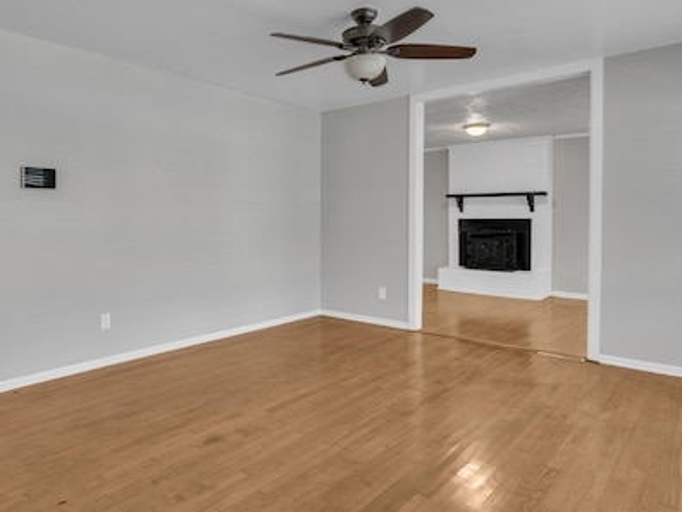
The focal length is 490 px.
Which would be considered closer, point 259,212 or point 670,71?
point 670,71

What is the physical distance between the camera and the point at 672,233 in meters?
3.97

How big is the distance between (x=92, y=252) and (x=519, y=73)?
3880 millimetres

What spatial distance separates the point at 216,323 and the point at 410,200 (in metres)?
2.33

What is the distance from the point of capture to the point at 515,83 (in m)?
4.45

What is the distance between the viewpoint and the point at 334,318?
18.8 feet

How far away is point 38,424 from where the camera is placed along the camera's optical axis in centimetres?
263

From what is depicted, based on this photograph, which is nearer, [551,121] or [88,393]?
[88,393]

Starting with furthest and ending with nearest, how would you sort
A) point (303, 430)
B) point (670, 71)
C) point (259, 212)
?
point (259, 212), point (670, 71), point (303, 430)

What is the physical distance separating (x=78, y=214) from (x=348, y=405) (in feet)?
7.82

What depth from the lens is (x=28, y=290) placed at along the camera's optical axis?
10.4ft

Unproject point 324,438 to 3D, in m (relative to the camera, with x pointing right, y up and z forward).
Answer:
(-0.11, -0.96, 2.67)

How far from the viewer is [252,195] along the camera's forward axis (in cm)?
495

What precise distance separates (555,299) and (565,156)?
2.13m

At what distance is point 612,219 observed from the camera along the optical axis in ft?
13.7

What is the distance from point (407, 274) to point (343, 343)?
108cm

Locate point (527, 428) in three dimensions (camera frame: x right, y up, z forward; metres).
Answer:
(1.01, -0.94, 2.94)

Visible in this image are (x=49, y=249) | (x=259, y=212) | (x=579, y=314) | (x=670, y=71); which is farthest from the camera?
(x=579, y=314)

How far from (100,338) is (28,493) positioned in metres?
1.80

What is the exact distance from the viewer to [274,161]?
5.19 metres

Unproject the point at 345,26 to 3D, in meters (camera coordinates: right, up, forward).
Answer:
(0.02, 1.51, 3.14)

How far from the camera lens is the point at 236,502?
2.05m

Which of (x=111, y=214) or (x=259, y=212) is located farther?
(x=259, y=212)
